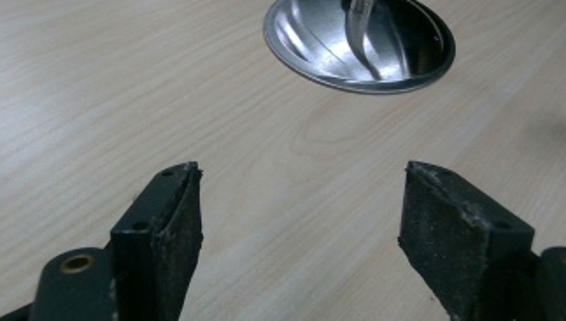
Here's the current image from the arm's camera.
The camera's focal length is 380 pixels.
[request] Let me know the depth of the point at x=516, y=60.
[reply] 11.6 in.
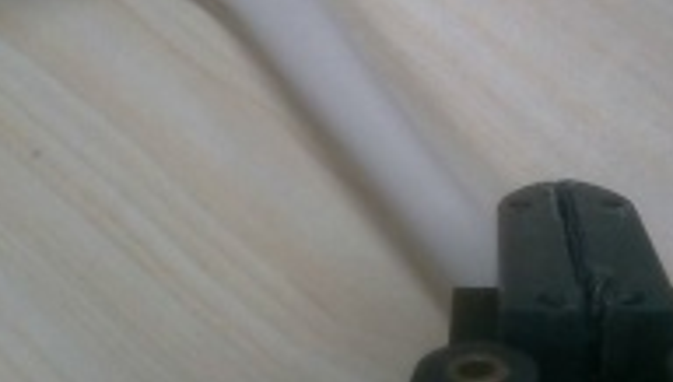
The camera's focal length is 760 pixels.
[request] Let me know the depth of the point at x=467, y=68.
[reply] 6.7 in.
